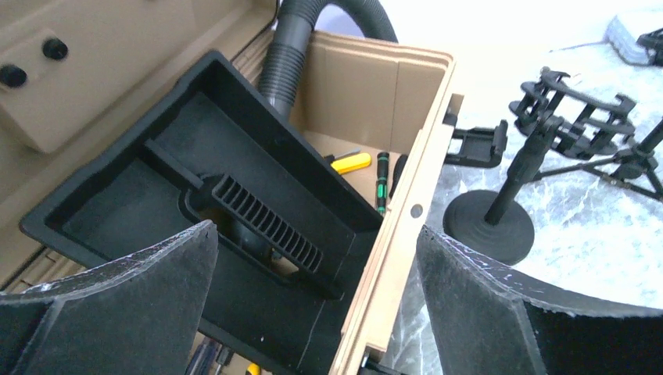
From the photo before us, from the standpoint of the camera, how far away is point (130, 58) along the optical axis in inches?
10.17

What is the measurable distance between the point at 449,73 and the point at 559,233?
25.7 centimetres

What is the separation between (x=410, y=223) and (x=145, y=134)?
21.4 centimetres

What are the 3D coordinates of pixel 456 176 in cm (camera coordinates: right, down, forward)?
(18.4, -2.0, 49.4)

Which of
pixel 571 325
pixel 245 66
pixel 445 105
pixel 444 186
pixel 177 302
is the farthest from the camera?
pixel 444 186

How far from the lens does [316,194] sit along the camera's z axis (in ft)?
1.31

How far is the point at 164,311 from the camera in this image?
10.1 cm

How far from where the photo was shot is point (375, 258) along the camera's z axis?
23.8 centimetres

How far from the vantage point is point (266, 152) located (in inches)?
14.63

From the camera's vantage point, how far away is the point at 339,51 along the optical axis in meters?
0.42

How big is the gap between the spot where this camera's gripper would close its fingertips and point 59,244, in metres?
0.17

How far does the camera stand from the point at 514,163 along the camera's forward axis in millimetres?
340

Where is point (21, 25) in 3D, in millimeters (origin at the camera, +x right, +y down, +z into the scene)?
(-169, -90, 183)

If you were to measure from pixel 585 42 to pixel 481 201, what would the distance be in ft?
1.67

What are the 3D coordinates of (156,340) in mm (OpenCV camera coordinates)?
(-50, 43, 96)

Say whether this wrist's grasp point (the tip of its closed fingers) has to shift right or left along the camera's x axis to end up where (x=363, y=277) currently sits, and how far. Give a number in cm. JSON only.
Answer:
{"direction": "right", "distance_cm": 2.9}

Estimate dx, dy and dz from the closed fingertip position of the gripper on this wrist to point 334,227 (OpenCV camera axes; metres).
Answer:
(0.010, 0.029, 0.264)

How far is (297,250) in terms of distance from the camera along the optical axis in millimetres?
314

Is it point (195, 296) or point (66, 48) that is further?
point (66, 48)

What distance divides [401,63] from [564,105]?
363 millimetres

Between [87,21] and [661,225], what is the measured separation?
63.4 centimetres

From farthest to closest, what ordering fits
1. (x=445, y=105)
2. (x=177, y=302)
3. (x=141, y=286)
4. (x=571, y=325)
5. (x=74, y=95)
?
(x=445, y=105), (x=74, y=95), (x=177, y=302), (x=141, y=286), (x=571, y=325)

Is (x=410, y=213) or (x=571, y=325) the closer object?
(x=571, y=325)

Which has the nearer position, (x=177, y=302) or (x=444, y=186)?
(x=177, y=302)

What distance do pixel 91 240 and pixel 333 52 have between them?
32.7 centimetres

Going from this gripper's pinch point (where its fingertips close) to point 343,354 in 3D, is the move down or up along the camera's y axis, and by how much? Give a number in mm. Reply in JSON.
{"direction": "down", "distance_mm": 80}

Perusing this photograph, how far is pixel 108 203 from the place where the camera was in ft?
0.86
